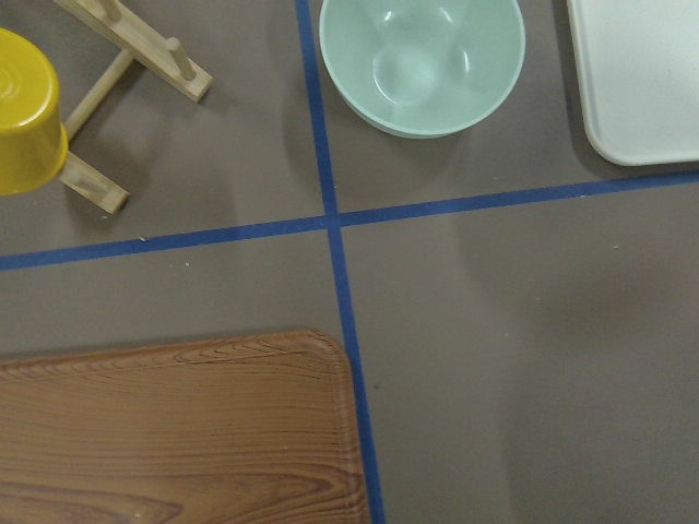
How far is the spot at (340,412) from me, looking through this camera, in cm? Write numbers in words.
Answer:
thirty-five centimetres
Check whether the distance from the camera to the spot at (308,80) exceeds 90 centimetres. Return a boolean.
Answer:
false
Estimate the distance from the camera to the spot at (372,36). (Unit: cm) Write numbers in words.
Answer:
thirty-seven centimetres
